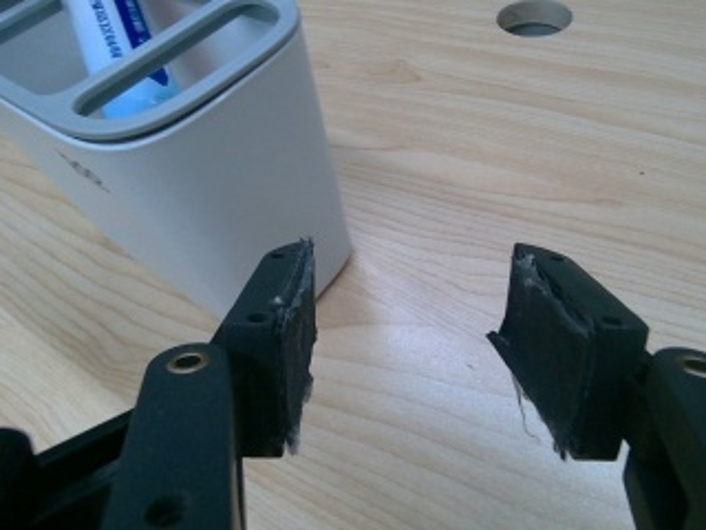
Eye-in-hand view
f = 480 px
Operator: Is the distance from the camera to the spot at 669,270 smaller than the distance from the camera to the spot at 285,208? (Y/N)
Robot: N.
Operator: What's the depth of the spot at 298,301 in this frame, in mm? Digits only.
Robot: 89
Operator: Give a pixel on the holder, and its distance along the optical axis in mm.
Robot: 179,166, 126mm
